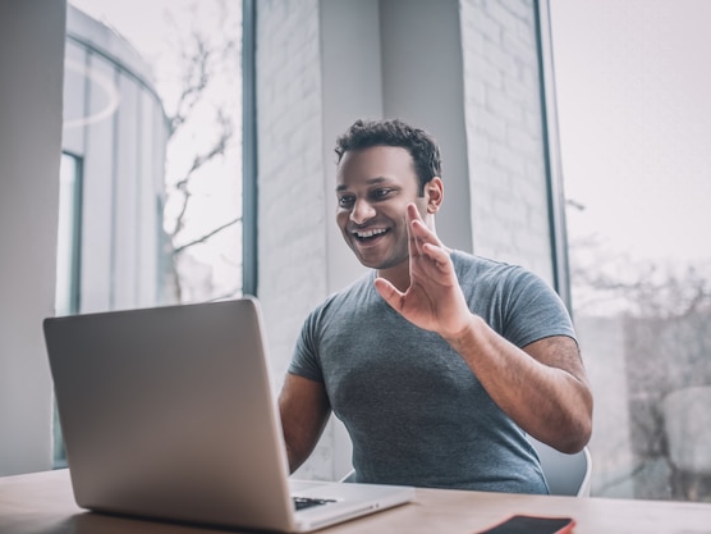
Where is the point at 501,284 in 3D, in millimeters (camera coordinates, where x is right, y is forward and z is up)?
(297, 1396, -36)

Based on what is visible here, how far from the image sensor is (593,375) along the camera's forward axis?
2029 millimetres

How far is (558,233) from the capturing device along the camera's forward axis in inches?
86.9

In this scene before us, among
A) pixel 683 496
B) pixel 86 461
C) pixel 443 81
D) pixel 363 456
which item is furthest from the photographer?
pixel 443 81

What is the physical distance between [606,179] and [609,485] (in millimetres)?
895

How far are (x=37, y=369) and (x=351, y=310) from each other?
2.40ft

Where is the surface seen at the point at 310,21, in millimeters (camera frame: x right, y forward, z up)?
(-151, 2300, 818)

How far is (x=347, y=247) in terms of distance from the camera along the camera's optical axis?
7.25 feet

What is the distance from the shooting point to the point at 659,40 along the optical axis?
1961 millimetres

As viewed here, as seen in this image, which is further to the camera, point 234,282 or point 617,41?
point 234,282

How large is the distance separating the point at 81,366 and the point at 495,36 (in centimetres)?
184

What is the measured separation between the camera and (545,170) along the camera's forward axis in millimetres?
2255

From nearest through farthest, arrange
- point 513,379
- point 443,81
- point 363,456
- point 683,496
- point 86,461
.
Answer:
point 86,461 → point 513,379 → point 363,456 → point 683,496 → point 443,81

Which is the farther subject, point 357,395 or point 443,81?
point 443,81

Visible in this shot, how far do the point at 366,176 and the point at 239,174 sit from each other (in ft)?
3.46

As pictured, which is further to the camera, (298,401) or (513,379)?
(298,401)

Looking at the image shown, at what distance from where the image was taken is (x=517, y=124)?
2.26m

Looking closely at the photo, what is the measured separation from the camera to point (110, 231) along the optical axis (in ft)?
7.46

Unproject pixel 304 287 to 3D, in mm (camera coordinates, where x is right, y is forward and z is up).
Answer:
(-161, 2200, -65)

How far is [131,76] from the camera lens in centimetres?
236

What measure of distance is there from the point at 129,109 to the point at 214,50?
0.37 metres

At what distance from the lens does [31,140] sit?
164 centimetres

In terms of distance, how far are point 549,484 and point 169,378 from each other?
88 centimetres
